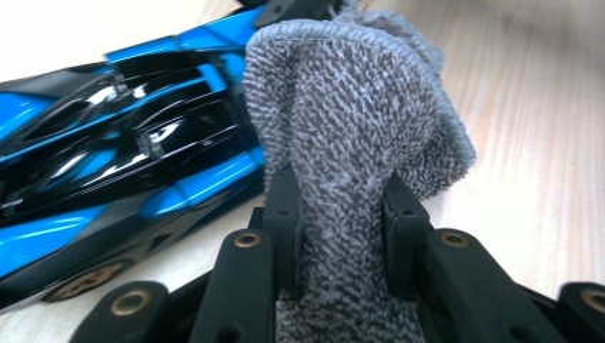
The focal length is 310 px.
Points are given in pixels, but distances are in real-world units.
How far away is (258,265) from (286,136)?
3.9 cm

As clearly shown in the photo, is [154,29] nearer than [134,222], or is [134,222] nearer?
[134,222]

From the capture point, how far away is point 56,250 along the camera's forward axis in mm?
80

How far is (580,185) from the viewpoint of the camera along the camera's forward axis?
15.7 centimetres

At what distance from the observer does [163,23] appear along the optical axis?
145mm

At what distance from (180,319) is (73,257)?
43 millimetres

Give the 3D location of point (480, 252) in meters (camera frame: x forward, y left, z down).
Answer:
(0.065, -0.037, 0.017)

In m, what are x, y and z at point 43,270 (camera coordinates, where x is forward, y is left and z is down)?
(0.079, 0.067, 0.025)

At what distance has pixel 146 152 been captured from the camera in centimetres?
9.2

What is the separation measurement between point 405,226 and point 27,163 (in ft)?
0.33

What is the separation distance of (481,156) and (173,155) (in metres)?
0.14

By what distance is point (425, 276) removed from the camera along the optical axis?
2.70 inches

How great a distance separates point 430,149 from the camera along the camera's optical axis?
98mm

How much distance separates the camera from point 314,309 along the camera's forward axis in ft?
0.24

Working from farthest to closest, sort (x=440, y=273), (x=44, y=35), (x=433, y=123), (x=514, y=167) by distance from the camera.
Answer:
(x=514, y=167)
(x=44, y=35)
(x=433, y=123)
(x=440, y=273)

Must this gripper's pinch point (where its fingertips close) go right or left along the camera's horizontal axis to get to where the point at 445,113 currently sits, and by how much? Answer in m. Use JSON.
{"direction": "right", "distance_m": 0.033}

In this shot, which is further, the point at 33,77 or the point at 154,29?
the point at 154,29

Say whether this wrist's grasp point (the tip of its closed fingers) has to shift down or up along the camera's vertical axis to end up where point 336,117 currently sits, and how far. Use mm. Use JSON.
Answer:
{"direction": "up", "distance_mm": 21}

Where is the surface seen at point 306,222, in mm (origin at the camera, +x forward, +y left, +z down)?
(79, -1, 13)

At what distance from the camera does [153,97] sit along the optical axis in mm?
95

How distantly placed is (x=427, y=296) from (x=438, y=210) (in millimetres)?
79

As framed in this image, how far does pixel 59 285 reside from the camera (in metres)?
0.08

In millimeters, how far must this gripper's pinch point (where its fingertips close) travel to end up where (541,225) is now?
109

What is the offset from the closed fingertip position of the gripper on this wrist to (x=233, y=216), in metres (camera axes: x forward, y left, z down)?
(0.005, 0.036, 0.010)

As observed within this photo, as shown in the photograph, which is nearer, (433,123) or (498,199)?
(433,123)

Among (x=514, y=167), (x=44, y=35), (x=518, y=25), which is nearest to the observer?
(x=44, y=35)

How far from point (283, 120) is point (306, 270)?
0.04m
